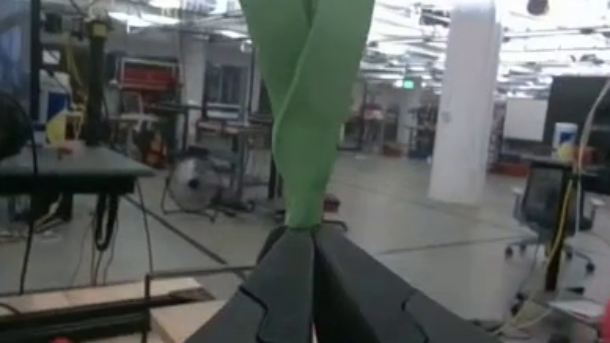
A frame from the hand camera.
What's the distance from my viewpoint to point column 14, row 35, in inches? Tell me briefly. Seen from the camera, point column 14, row 35 lies at a depth of 41.3 in.
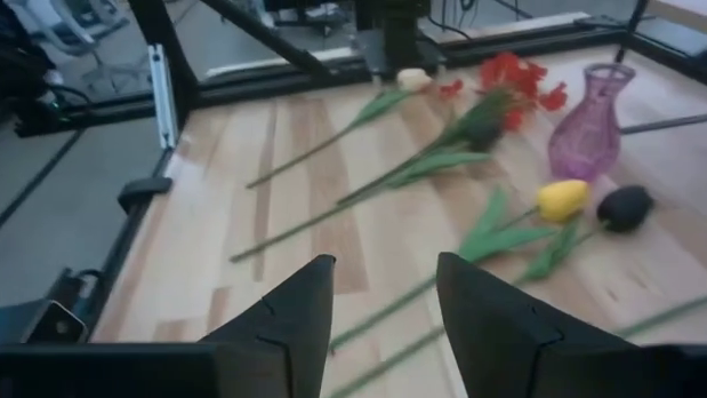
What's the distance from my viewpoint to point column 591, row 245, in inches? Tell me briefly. Seen from the camera, point column 591, row 245 lies at a depth of 12.4 in.
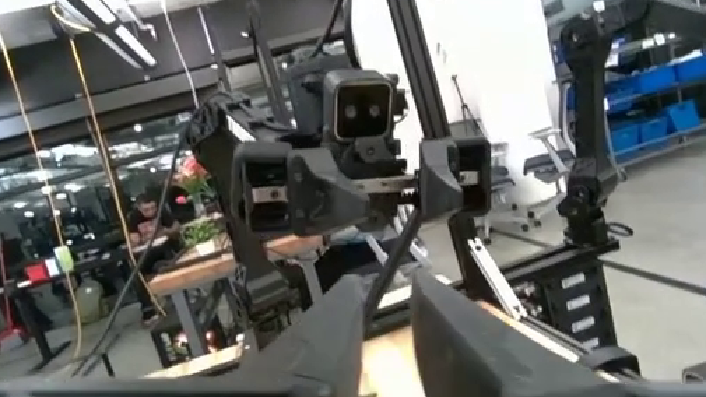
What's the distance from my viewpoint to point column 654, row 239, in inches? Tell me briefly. Seen from the camera, point column 654, row 239 lies at a depth of 116.8 in.
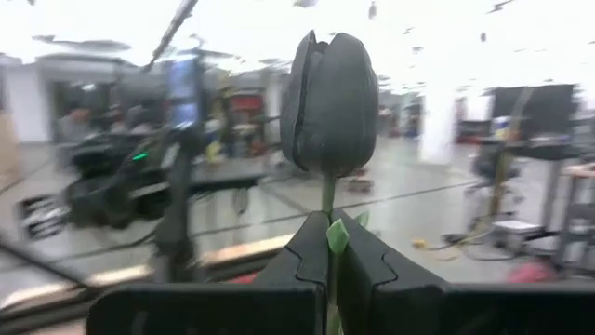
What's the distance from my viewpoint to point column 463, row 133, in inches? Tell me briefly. Seen from the camera, point column 463, row 133 lies at a depth of 189.9 in.
